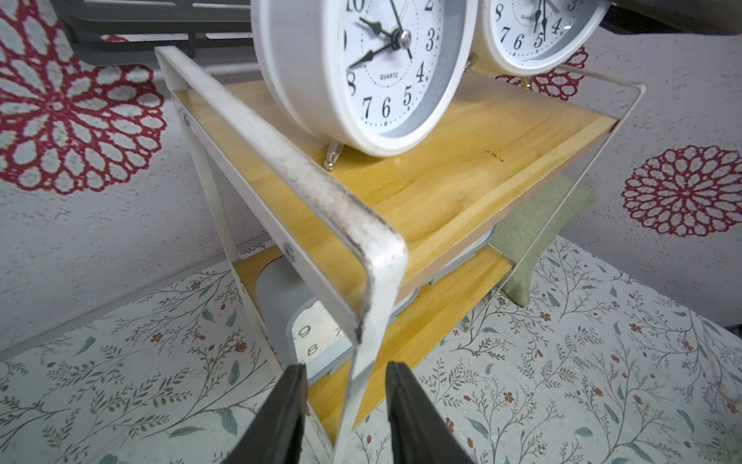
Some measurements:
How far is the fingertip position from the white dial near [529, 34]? About 218 millimeters.
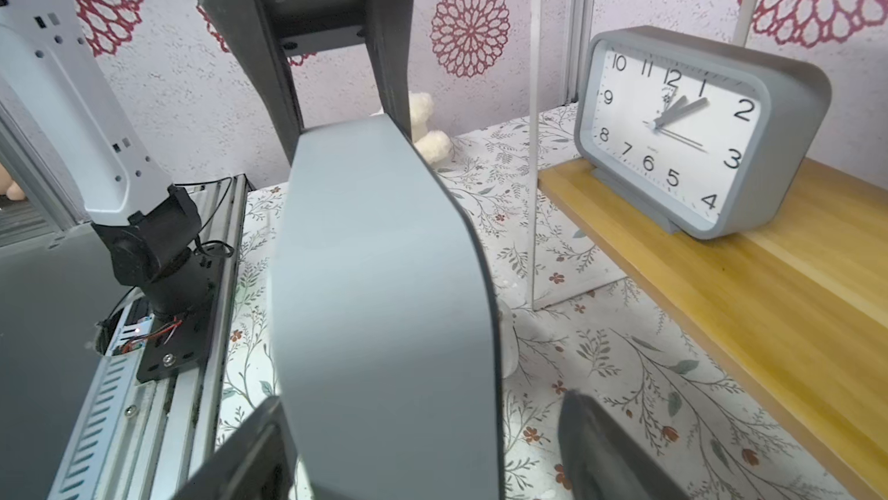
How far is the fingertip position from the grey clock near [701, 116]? About 242 millimeters.
